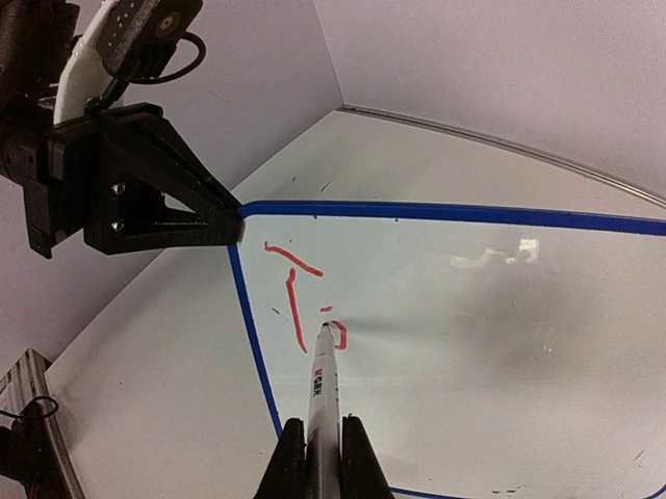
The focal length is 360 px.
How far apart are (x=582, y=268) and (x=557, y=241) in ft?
0.054

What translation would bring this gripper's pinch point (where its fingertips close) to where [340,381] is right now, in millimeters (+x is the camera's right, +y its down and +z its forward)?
(6, 19, 93)

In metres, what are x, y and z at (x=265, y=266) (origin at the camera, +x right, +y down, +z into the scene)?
(-0.028, 0.007, 0.168)

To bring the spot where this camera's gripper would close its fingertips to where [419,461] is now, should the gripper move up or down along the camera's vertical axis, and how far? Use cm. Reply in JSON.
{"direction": "down", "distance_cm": 8.3}

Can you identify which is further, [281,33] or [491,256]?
[281,33]

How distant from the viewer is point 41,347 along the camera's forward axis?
0.437 metres

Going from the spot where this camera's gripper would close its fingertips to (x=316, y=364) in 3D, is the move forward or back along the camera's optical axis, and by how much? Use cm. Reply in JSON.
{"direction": "forward", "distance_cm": 4.2}

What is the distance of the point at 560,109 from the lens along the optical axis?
1.310 ft

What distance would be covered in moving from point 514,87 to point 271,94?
401 millimetres

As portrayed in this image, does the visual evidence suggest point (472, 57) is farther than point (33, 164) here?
Yes

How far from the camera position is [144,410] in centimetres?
34.8

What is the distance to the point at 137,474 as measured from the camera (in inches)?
11.57

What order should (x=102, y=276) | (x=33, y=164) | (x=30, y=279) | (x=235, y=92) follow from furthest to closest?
(x=235, y=92), (x=102, y=276), (x=30, y=279), (x=33, y=164)

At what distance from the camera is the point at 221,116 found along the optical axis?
53.7 centimetres

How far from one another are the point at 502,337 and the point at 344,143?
0.494 m

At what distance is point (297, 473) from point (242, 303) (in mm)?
125

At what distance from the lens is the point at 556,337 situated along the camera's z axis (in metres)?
0.129

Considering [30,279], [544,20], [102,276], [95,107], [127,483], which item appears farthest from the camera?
[102,276]

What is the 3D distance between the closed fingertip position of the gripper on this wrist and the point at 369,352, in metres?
0.078

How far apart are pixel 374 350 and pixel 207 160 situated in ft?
1.578

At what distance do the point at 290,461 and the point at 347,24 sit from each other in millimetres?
667

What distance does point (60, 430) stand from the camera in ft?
1.143

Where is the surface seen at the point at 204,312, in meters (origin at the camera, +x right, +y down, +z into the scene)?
(-0.149, 0.075, 0.422)

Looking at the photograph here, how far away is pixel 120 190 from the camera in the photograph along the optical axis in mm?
151

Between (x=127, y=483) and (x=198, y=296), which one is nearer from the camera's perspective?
(x=127, y=483)

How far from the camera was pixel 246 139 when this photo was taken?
1.925 ft

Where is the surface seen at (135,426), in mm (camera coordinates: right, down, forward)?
(-215, 199, 335)
